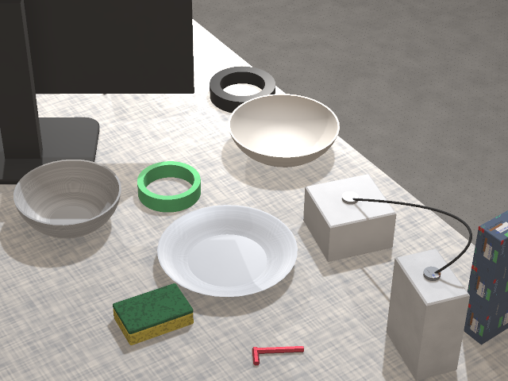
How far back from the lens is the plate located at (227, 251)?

1.58 m

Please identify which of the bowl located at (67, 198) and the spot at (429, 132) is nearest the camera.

The bowl located at (67, 198)

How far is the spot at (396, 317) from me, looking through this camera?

1.42 m

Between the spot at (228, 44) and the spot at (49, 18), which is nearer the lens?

The spot at (49, 18)

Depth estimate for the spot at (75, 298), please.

1.51 m

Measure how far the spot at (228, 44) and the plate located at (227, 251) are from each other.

1.81 m

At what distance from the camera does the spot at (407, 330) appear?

1.39 m

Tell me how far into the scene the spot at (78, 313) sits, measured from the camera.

1.49 m

